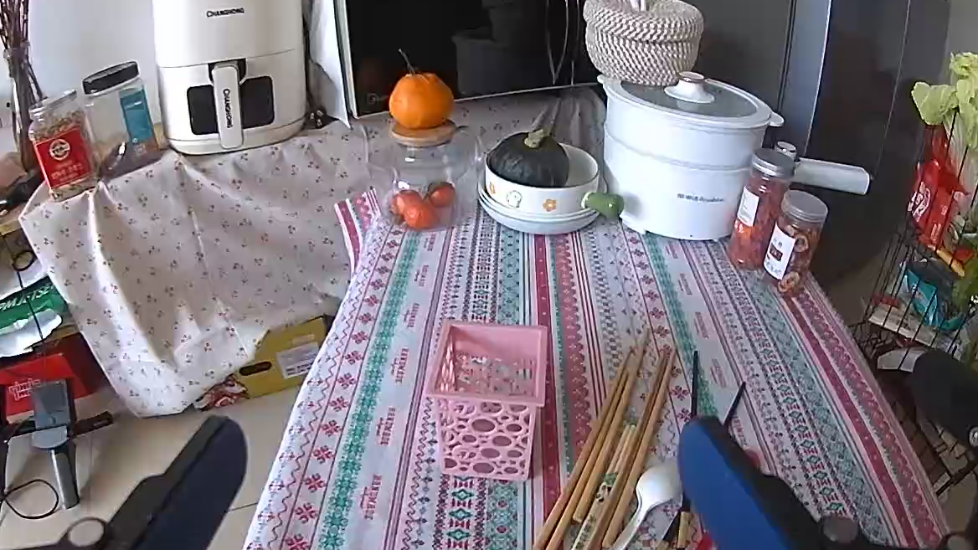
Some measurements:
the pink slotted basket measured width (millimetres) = 72
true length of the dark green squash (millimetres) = 104
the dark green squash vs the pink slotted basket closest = pink slotted basket
